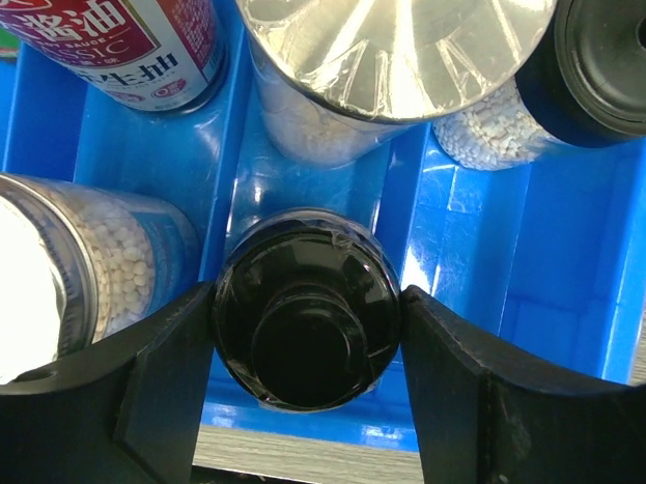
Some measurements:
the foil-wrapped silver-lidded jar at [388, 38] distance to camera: 3.4 in
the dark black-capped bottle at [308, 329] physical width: 2.1 in
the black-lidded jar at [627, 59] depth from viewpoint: 5.4 in
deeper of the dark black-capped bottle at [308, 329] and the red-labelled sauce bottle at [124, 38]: The red-labelled sauce bottle
